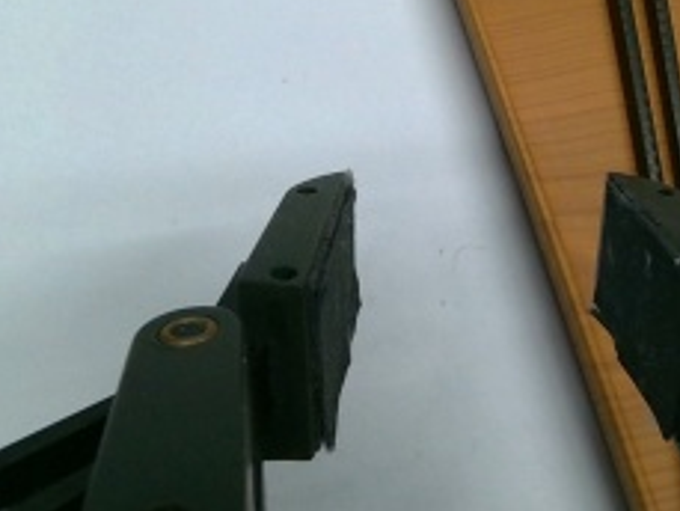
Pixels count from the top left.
(1) what depth is point 227,161 at
Give it in millimetres. Reply in plain English.
Solution: Point 227,161 sits 154 millimetres from the camera.
(2) Give an estimate of the distance between point 289,203 and point 227,161. Give it in millimetres. Reply in plain English.
Solution: The actual distance between point 289,203 and point 227,161 is close to 59 millimetres.
(3) please estimate depth for point 559,141
Give it in millimetres. Reply in plain English.
Solution: The camera sees point 559,141 at a depth of 169 millimetres.
(4) Give the depth of point 292,366 relative to the camera. Give it in millimetres. Reply in plain English.
Solution: The camera is separated from point 292,366 by 81 millimetres.
(5) Find the distance between point 292,366 and point 40,444. Give it in millimetres. Reply in plain English.
Solution: A straight line from point 292,366 to point 40,444 would be 27 millimetres long.
